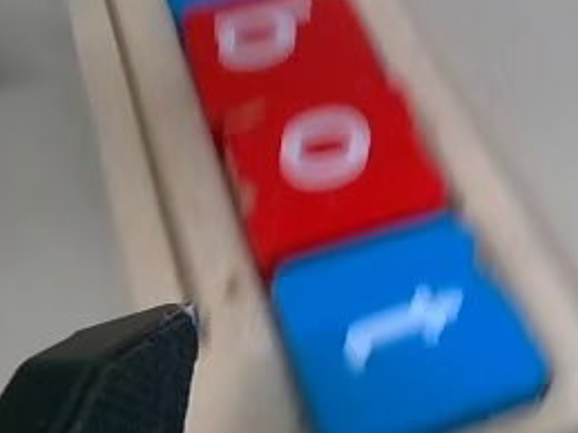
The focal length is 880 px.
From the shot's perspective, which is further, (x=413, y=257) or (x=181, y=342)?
(x=413, y=257)

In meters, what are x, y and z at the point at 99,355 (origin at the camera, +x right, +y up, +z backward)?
(-0.016, -0.012, -0.080)

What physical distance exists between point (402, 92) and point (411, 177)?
0.80 inches

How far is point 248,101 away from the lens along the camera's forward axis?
15.6 centimetres

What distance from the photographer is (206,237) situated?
147 mm

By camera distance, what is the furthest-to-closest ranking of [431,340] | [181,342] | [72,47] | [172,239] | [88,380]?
1. [72,47]
2. [172,239]
3. [431,340]
4. [181,342]
5. [88,380]

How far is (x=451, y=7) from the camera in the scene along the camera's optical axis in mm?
177

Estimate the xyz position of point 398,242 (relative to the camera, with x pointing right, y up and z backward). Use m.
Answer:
(0.017, -0.004, -0.132)

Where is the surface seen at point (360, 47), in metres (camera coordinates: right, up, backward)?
(0.013, 0.031, -0.161)

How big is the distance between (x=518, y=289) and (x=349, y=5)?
6.8 centimetres

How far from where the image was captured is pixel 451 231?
0.432ft

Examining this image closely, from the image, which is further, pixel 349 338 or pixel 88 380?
pixel 349 338

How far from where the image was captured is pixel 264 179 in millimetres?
144

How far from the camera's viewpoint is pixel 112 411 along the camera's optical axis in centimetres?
7.8

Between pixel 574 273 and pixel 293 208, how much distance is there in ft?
0.148

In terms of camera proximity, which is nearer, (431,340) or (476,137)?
(431,340)

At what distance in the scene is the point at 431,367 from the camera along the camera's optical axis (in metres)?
0.119

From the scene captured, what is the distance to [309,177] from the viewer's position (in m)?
0.143

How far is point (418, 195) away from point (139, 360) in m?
0.064

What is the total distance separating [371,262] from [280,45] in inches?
2.06

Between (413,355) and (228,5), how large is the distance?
0.085m

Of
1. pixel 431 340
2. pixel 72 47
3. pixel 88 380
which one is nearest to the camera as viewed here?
pixel 88 380

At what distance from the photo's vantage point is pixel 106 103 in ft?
0.562
